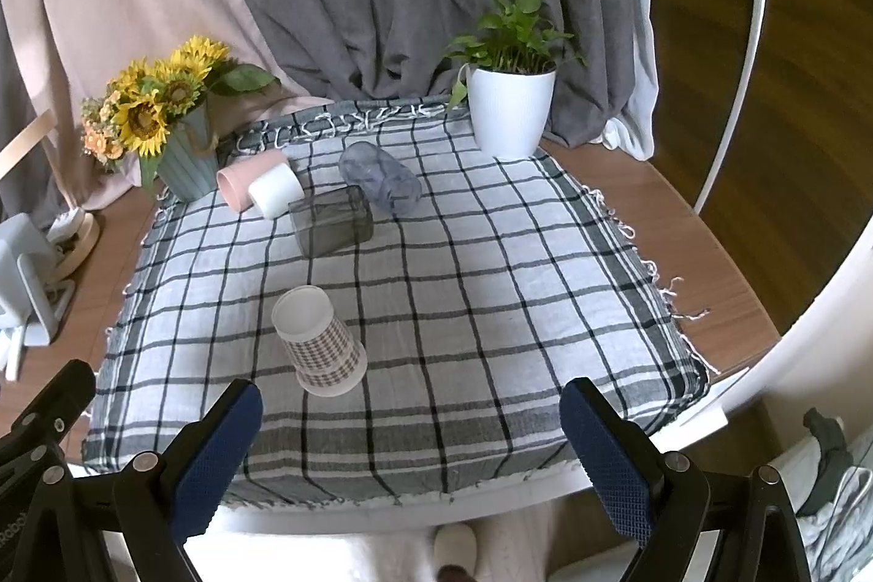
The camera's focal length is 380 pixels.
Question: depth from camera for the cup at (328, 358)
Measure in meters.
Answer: About 0.308 m

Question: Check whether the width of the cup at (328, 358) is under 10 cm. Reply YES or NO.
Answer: YES

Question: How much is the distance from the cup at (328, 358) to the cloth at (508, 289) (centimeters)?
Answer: About 21.1 cm

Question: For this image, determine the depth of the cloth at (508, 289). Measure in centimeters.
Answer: About 40.9 cm

